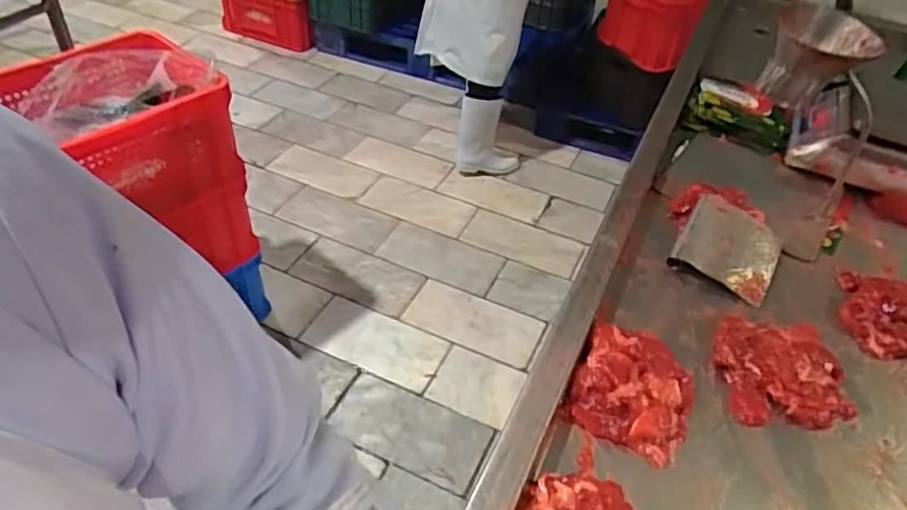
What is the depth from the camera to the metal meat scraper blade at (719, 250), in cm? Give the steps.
Opposite edges: (687, 221), (774, 273)
Physical span across the line of sight ≈ 14.1 cm
Span in the image = √((774 − 687)² + (273 − 221)²) = 101 px
Focal length ≈ 620 px
Distance from the camera = focal length × physical span / span in the image = 620 × 14.1 / 101 = 86.6 cm
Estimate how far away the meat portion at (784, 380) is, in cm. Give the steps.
Opposite edges: (714, 367), (841, 367)
Physical span across the line of sight ≈ 14.8 cm
Span in the image = 841 − 714 = 127 px
Distance from the camera = focal length × physical span / span in the image = 620 × 14.8 / 127 = 72.3 cm
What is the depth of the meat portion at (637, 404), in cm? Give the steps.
Opposite edges: (572, 374), (686, 429)
Physical span across the line of sight ≈ 13.8 cm
Span in the image = √((686 − 572)² + (429 − 374)²) = 127 px
Distance from the camera = focal length × physical span / span in the image = 620 × 13.8 / 127 = 67.4 cm
